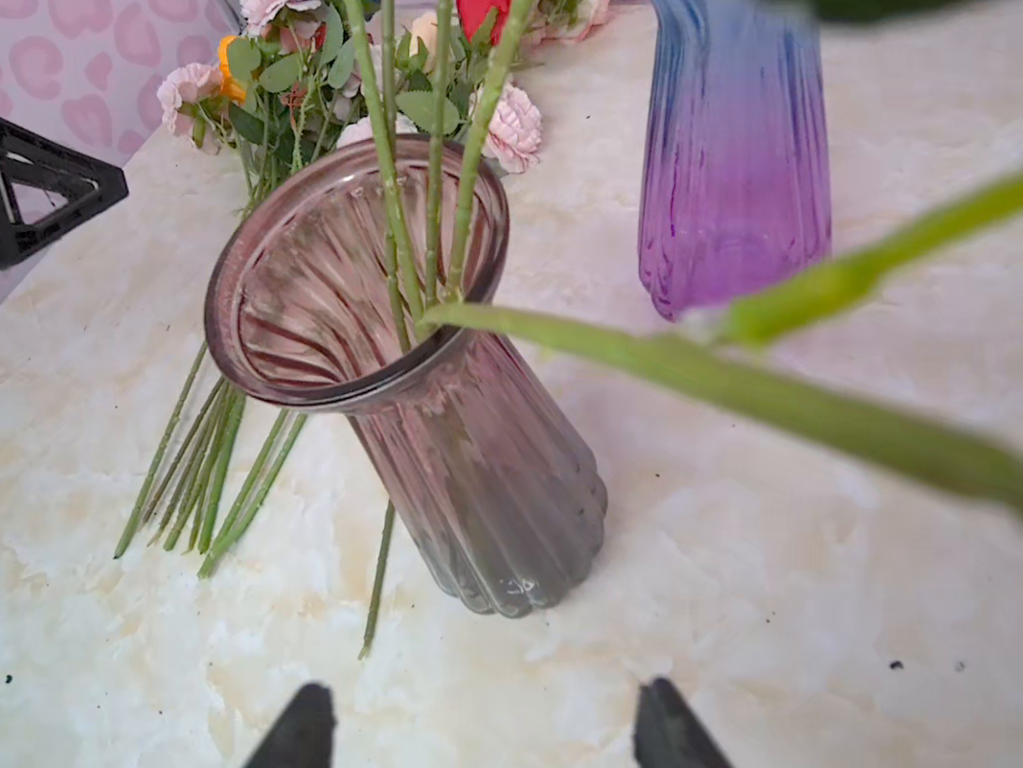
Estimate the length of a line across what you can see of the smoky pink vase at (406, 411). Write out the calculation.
True size: about 20.8 cm
Opposite edges: (260, 204), (545, 607)
Size in the image = sqrt((545 - 260)^2 + (607 - 204)^2) = 494 px
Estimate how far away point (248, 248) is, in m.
0.211
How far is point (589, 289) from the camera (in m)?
0.429
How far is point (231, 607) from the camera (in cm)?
38.2
